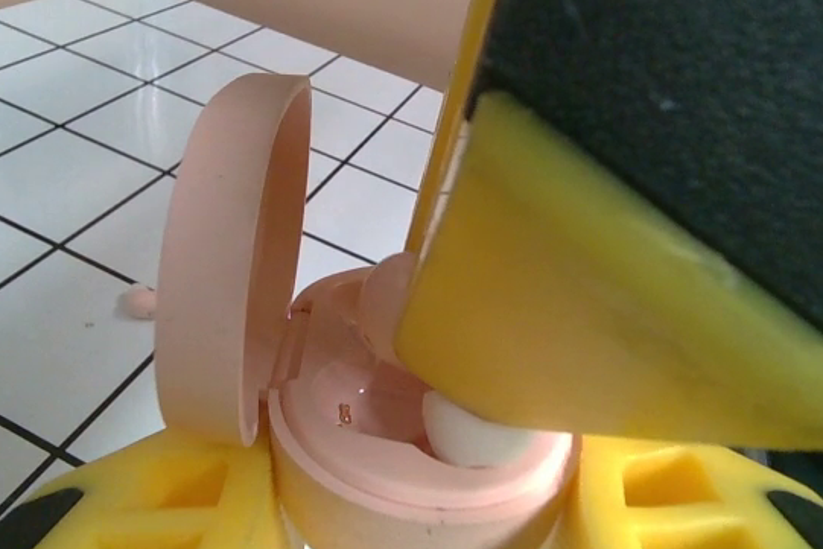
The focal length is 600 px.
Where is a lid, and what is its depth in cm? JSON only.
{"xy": [231, 241], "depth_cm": 5.5}
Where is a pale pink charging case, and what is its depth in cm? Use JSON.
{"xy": [239, 321], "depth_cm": 5.8}
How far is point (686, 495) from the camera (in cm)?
6.7
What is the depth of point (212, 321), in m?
0.058
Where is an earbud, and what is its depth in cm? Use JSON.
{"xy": [464, 440], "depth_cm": 6.4}
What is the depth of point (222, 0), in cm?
76.7
